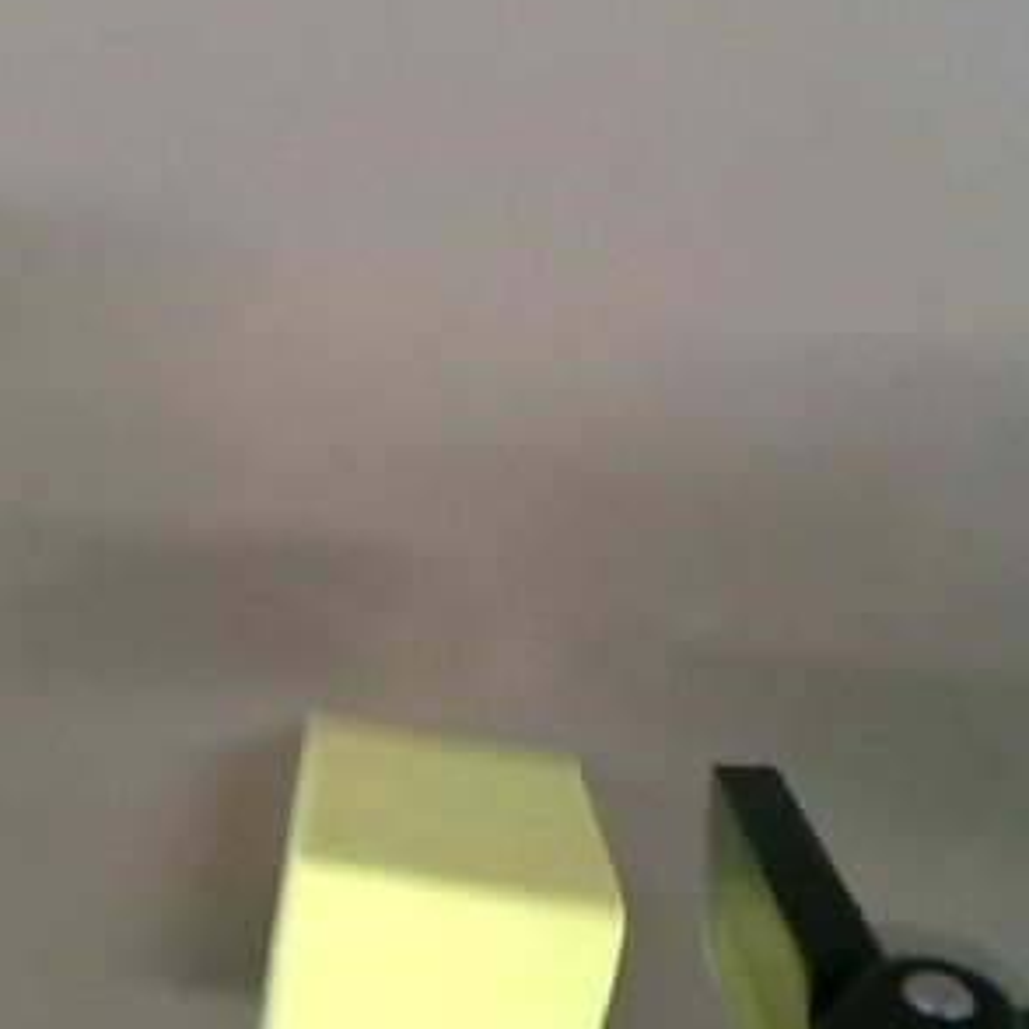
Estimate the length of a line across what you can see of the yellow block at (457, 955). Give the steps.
Real span ≈ 6.2 cm
Edges: (275, 927), (614, 980)
Apparent span = √((614 - 275)² + (980 - 927)²) = 343 px
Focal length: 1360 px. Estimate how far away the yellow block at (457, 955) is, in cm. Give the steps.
Distance from the camera = focal length × real span / apparent span = 1360 × 6.2 / 343 = 24.6 cm
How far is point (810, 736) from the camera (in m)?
0.305
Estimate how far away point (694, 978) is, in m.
0.320
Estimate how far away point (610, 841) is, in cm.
31.2
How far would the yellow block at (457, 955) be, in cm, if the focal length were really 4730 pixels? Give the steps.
Distance from the camera = focal length × real span / apparent span = 4730 × 6.2 / 343 = 85.5 cm
